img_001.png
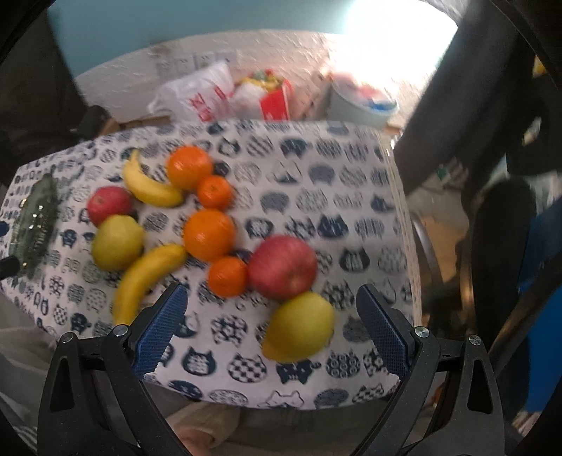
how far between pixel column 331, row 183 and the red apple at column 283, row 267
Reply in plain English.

About 171 millimetres.

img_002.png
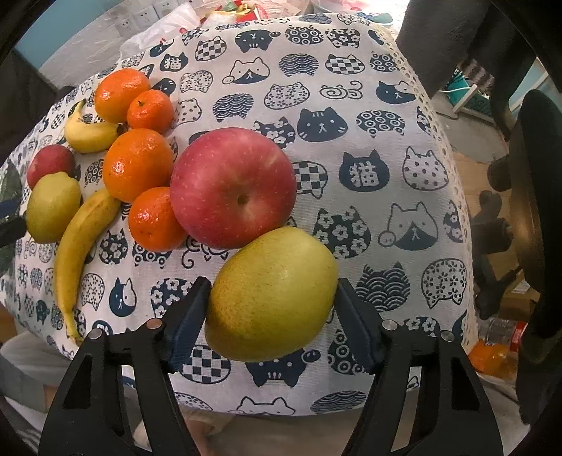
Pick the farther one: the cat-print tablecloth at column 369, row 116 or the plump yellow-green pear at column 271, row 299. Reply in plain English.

It's the cat-print tablecloth.

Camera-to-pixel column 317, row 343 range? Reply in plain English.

About 128 millimetres.

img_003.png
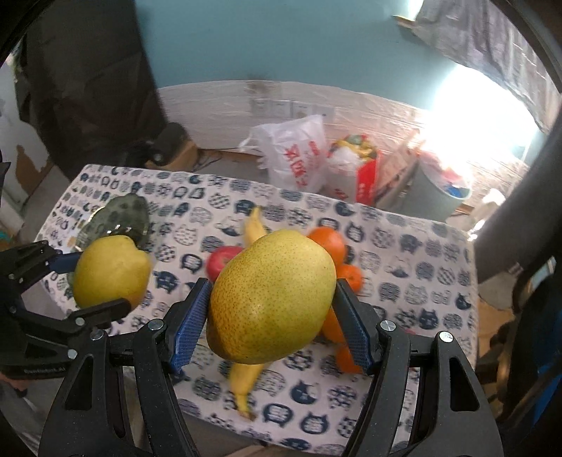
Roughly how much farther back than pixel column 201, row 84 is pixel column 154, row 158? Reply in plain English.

It's 128 millimetres deeper.

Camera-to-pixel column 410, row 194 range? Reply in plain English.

It's roughly 714 millimetres from the lens.

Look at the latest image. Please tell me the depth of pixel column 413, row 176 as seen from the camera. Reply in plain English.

It's about 672 millimetres away.

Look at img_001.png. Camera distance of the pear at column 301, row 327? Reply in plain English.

About 178 millimetres from the camera.

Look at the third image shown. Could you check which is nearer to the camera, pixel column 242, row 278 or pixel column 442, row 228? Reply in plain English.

The closer one is pixel column 242, row 278.

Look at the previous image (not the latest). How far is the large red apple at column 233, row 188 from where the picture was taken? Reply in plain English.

Around 100 millimetres.

